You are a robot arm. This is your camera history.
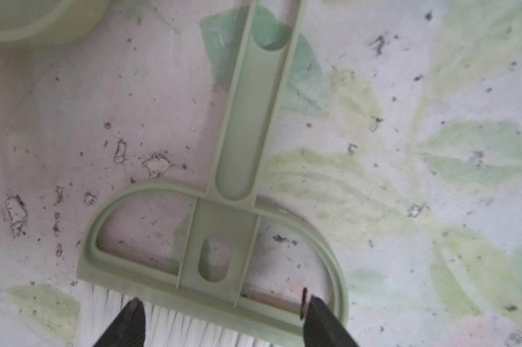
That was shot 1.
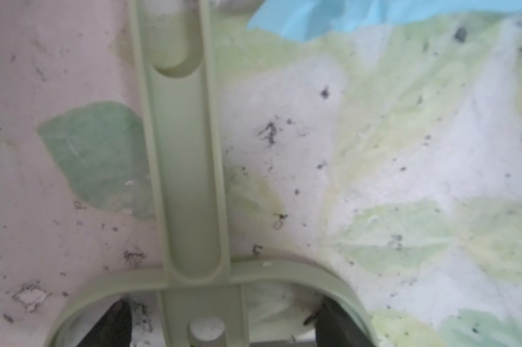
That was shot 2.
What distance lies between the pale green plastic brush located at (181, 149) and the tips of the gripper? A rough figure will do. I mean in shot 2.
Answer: ~6 centimeters.
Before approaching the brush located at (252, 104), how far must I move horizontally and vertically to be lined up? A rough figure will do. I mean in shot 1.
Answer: Right 1 centimeter, up 5 centimeters.
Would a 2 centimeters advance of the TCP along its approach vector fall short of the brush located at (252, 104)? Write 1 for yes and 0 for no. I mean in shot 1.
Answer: 1
